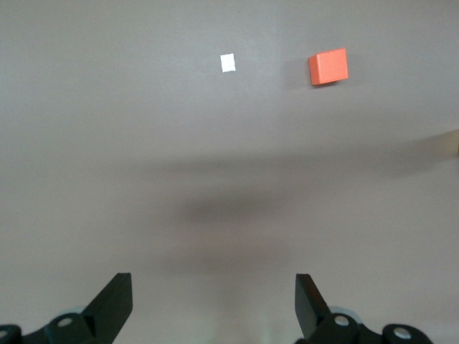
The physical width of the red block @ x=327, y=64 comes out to 6 cm.
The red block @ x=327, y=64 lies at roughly 46 cm from the camera.
